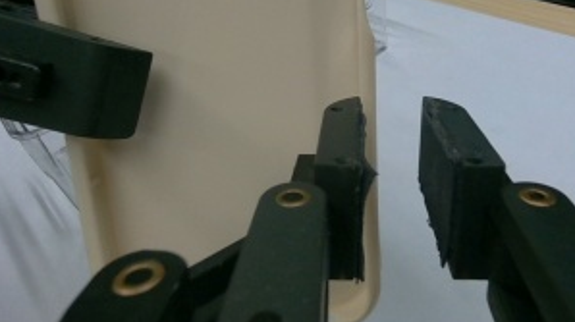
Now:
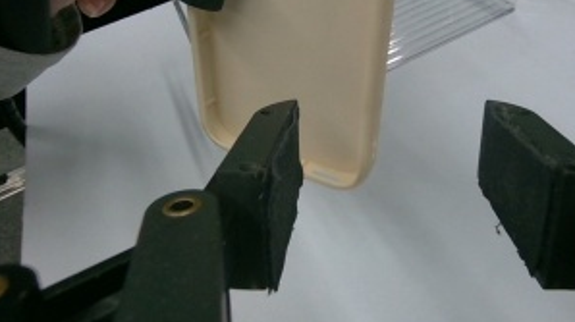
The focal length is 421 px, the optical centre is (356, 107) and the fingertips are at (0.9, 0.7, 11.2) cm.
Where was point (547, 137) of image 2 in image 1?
[463, 131]
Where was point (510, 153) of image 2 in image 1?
[434, 148]
